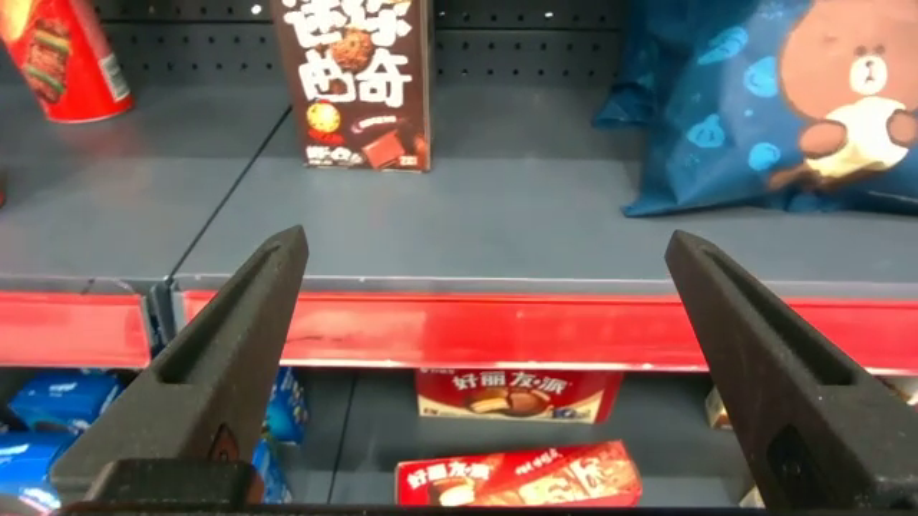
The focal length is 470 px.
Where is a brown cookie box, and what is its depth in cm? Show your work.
Location: (359, 79)
Edges: (290, 86), (428, 86)
Size in the image = 428 - 290 = 138 px
Physical size ≈ 9.1 cm
Depth = focal length × physical size / size in the image = 470 × 9.1 / 138 = 31.0 cm
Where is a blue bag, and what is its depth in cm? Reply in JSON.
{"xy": [776, 106], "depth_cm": 24.9}
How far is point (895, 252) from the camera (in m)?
0.262
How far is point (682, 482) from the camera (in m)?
0.580
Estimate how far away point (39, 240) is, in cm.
27.7
